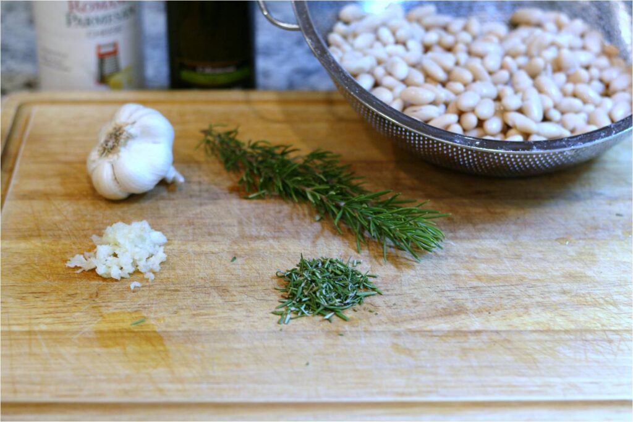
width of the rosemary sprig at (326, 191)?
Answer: 1.6 in
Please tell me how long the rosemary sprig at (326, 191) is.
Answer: 6.2 in
